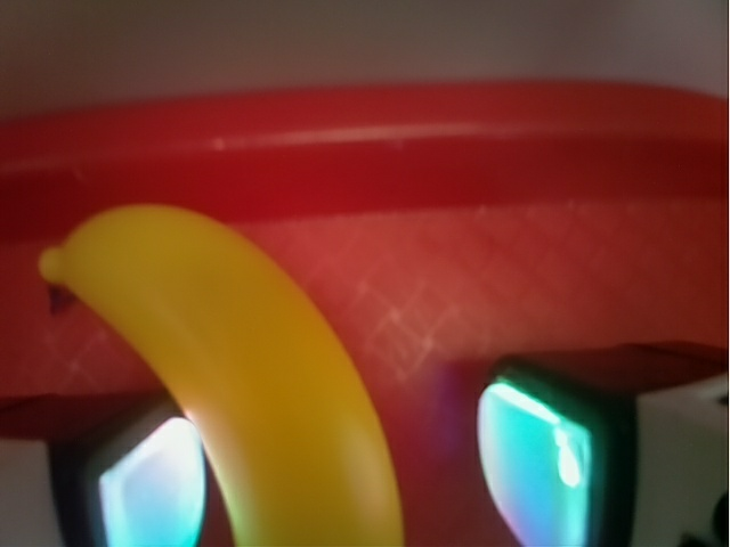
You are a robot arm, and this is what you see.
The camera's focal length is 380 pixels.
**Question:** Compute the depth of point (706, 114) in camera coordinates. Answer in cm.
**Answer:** 6.6 cm or so.

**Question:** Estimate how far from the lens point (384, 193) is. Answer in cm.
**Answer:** About 7.2 cm.

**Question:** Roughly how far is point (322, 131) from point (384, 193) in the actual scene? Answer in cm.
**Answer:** Best guess: 1.7 cm.

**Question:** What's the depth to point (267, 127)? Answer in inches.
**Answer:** It's 2.4 in away.

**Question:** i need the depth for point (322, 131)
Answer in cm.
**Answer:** Approximately 6.2 cm.

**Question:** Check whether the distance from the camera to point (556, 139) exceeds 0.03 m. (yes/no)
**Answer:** yes

